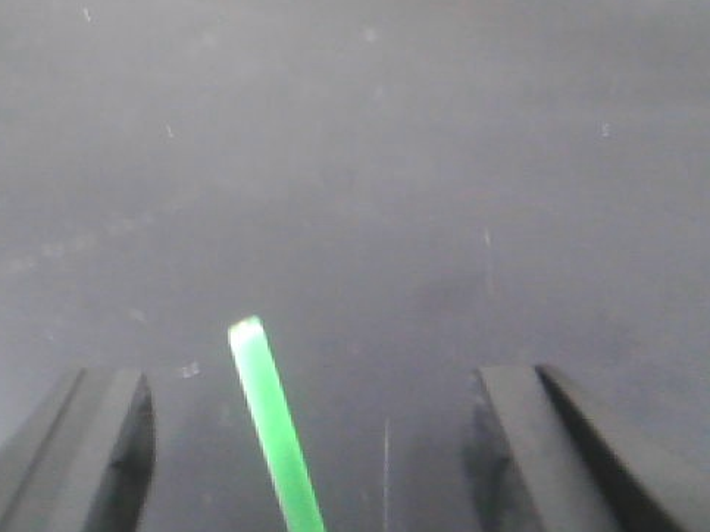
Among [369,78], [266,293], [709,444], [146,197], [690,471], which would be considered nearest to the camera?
[690,471]

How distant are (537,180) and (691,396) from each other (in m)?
0.083

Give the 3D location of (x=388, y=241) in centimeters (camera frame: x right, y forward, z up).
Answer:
(1.1, 23.6, 0.8)

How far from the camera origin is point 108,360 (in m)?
0.217

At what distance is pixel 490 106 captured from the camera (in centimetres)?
26.9

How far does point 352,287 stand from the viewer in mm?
226

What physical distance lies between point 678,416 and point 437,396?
0.061m

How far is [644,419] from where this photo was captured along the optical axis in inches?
7.70

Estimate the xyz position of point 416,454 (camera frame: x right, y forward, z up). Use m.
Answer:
(0.016, 0.194, -0.049)

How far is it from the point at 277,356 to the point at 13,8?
239 mm

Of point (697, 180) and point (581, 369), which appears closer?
point (581, 369)

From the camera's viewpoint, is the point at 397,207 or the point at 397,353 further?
the point at 397,207

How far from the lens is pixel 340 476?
19.2 centimetres

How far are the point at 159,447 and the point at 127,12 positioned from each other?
216 mm

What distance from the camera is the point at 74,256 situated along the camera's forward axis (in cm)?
24.2

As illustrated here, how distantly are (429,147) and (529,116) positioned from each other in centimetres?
3.8

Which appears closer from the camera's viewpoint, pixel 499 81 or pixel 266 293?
pixel 266 293

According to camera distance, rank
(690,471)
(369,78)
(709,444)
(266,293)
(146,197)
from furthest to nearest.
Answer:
(369,78), (146,197), (266,293), (709,444), (690,471)

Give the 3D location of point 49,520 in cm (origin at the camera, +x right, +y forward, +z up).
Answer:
(-3.2, 7.7, -2.7)

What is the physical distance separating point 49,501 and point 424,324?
14.7cm

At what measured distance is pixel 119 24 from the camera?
1.053 feet

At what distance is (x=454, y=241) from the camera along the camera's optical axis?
23.4 cm

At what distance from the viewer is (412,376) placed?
20.7 centimetres
